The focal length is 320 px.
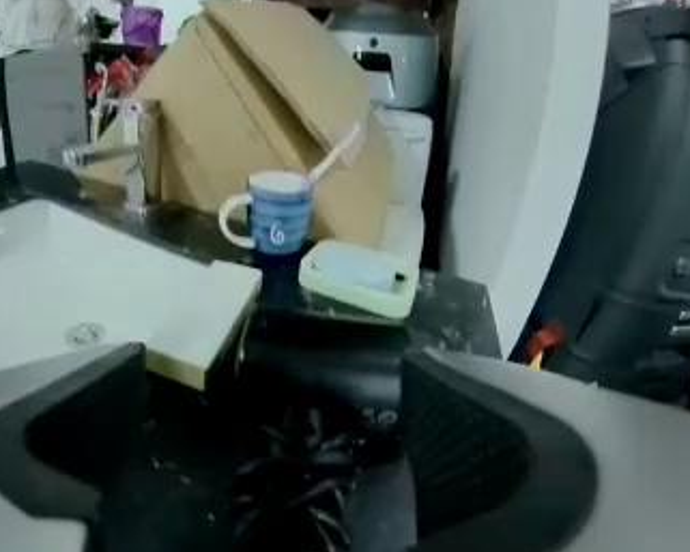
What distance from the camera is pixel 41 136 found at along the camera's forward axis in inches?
24.58

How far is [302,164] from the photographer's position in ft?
1.257

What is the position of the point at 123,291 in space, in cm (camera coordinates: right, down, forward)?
(-32.4, 3.7, 41.6)

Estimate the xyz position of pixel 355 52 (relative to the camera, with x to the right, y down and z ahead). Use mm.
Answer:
(81, -881, 1111)

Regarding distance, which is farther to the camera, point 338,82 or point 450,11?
point 450,11

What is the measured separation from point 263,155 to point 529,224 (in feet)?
1.612

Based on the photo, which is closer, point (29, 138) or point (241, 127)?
point (241, 127)

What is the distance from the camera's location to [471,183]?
99.3 centimetres

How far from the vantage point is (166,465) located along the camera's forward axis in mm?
180

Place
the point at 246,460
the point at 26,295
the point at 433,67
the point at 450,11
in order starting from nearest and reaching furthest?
the point at 246,460
the point at 26,295
the point at 433,67
the point at 450,11

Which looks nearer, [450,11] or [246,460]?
[246,460]

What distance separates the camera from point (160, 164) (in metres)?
0.420

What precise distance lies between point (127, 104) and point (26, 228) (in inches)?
12.21

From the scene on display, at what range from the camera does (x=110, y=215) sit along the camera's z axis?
15.51 inches

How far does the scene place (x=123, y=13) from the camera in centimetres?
69.5

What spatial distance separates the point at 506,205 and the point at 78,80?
1032 mm

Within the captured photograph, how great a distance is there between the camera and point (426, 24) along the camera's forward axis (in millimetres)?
1076

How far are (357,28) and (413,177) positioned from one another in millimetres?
702

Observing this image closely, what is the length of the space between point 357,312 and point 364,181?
0.305 metres

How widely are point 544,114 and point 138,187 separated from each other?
2.194 ft

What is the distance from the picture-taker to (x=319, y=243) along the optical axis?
0.399 m

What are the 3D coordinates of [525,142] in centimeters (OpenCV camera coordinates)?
(35.1, -23.1, 56.2)

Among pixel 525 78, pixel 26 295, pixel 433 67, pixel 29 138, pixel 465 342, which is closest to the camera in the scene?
pixel 465 342
